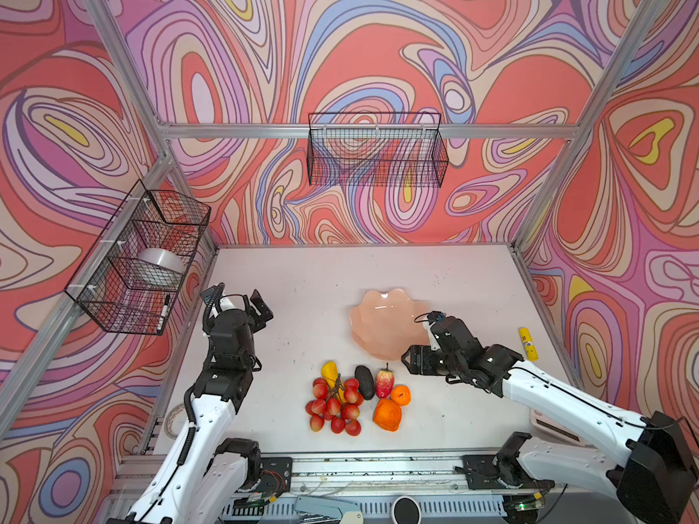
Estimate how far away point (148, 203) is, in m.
0.83
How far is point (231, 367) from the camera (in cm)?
59.6
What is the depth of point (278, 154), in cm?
100.7
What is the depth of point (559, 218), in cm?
105.8
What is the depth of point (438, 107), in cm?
91.1
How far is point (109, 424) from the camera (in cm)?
73.8
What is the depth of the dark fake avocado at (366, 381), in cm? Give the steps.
Opposite edges: (360, 364), (371, 398)
Actual span ≈ 9.0 cm
Span in the image = √((371 - 360)² + (398 - 364)²) = 36 px
Focal length ≈ 320 px
Depth = focal length · actual span / span in the image = 320 · 9.0 / 36 = 80.0 cm
